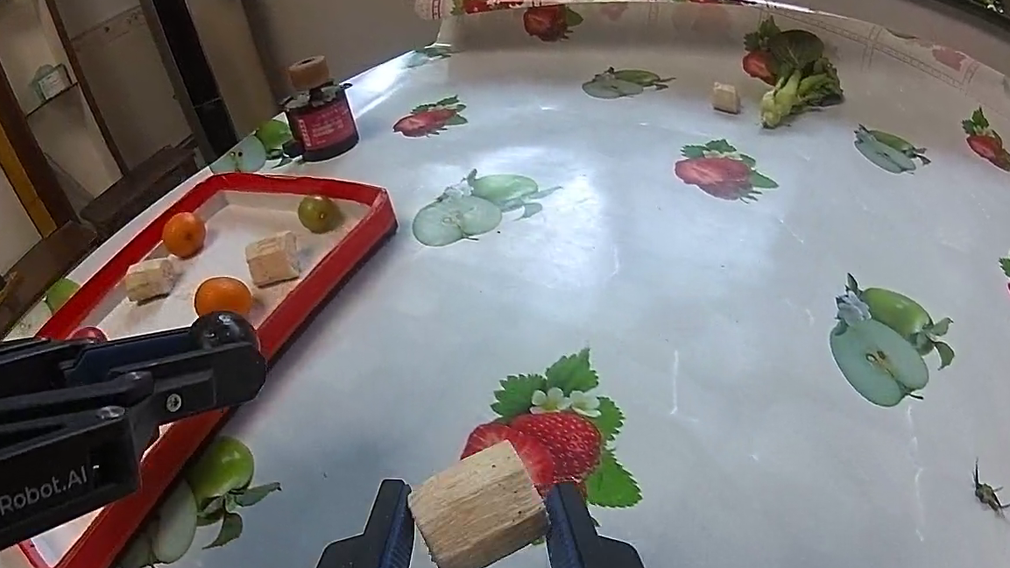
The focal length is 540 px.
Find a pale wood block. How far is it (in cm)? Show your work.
Pixel: (473, 511)
Opposite edges: (424, 537), (532, 484)
Size in the image = √((532 − 424)² + (537 − 484)²) = 120 px
Physical size ≈ 2.5 cm
Distance = focal length × physical size / size in the image = 540 × 2.5 / 120 = 11.2 cm
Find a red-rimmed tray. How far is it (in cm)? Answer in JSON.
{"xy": [240, 206], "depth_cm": 41.2}
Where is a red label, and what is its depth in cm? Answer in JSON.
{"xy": [322, 127], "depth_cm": 42.7}
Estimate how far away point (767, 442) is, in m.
0.201
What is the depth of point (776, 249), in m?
0.277
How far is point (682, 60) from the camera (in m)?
0.489
